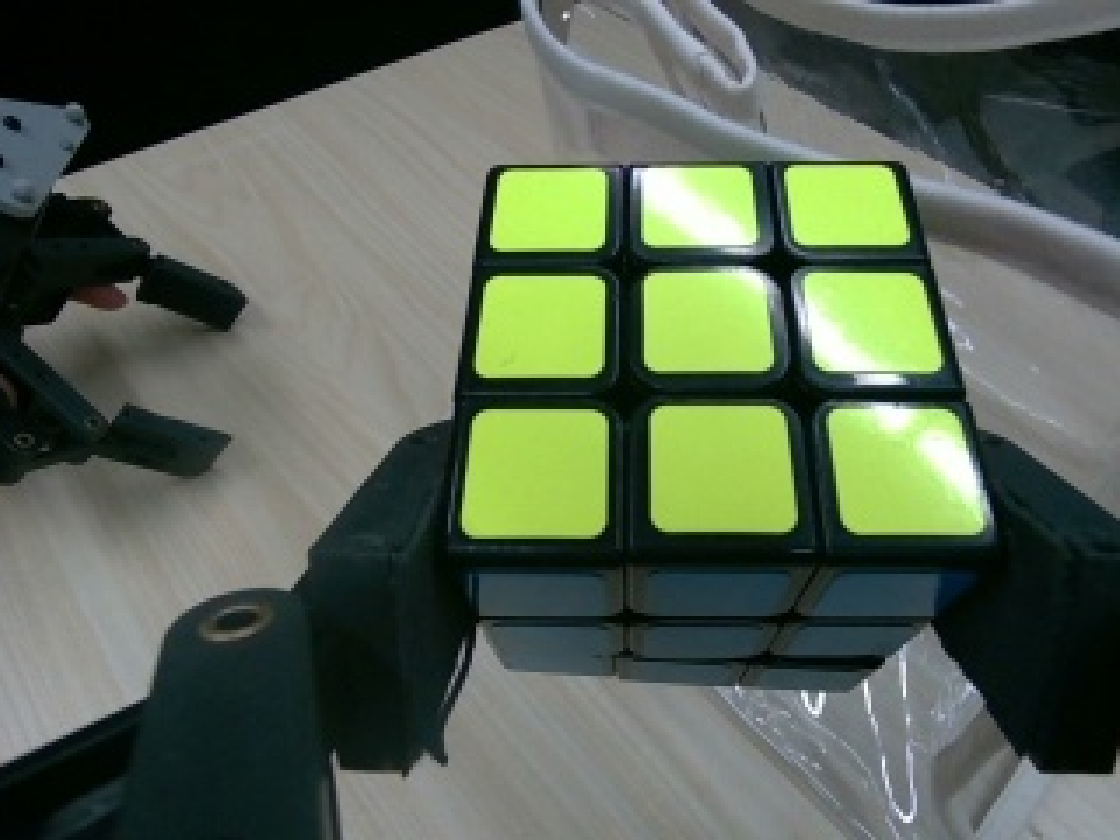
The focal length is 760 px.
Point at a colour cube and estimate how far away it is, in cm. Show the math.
Position in the image: (722, 523)
Endpoints: (456, 425), (971, 425)
Span in pixels = 971 - 456 = 515 px
Real span: about 5.5 cm
Depth = focal length * real span / span in pixels = 760 * 5.5 / 515 = 8.1 cm
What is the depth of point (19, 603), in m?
0.27
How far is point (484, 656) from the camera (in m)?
0.27
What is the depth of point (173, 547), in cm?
28.8
